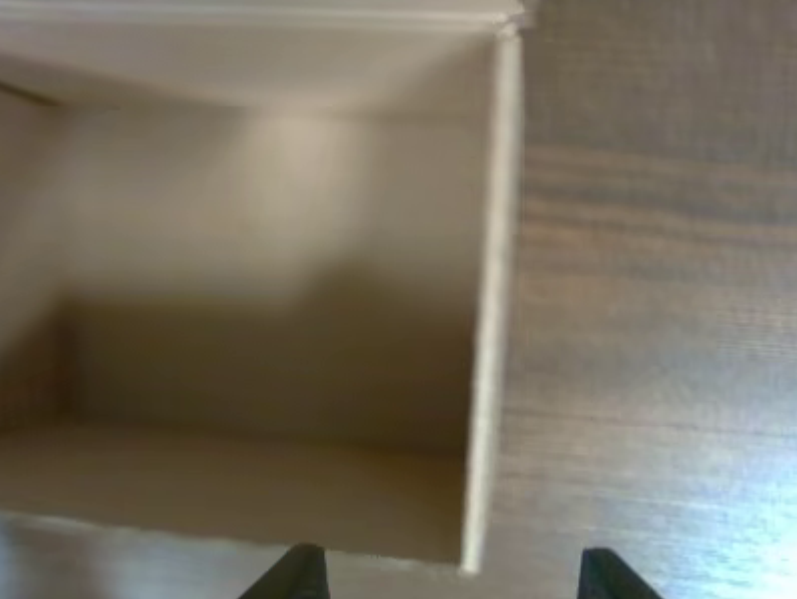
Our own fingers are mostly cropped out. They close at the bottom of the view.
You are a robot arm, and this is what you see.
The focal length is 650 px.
Q: Vertical misalignment, gripper frame, to the box near (169, 191): how much and which way? [cm]
A: Up: 1.5 centimeters.
Q: How much further along its pointing direction must the tool tip go to reach the level of the box near (169, 191)? [cm]
A: 19.5 centimeters.
Q: Need to know: does aligning with the box near (169, 191) require a leftward move of the jaws? Answer yes or no.
A: Yes.
